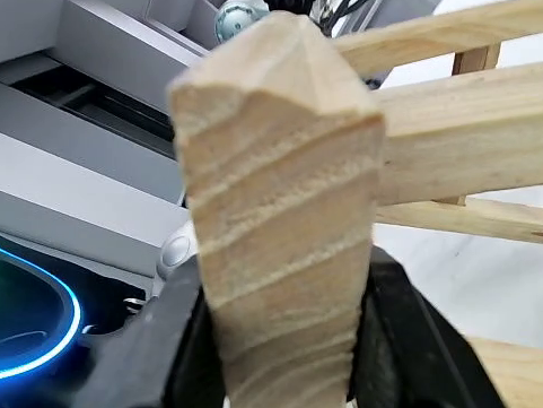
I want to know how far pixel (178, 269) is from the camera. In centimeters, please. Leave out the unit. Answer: 7.6
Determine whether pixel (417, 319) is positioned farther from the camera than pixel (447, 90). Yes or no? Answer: No
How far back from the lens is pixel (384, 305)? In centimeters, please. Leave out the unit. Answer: 6.1
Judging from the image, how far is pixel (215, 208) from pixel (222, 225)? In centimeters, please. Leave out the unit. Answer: 0.3
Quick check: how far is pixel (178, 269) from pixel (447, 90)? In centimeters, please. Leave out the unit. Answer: 7.6
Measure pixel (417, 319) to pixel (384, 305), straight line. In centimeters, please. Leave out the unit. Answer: 0.6
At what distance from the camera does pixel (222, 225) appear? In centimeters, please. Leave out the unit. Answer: 6.2
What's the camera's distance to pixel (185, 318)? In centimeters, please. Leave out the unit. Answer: 6.2
